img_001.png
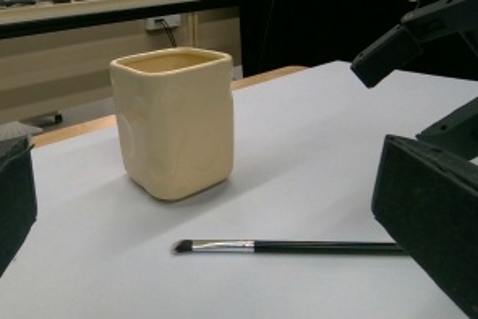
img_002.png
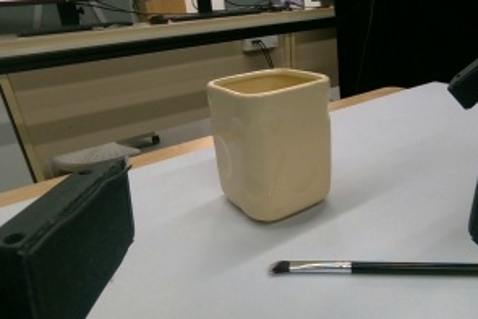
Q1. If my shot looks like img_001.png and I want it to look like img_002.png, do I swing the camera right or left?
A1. left

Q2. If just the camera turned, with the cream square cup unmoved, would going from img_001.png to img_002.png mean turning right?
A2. no

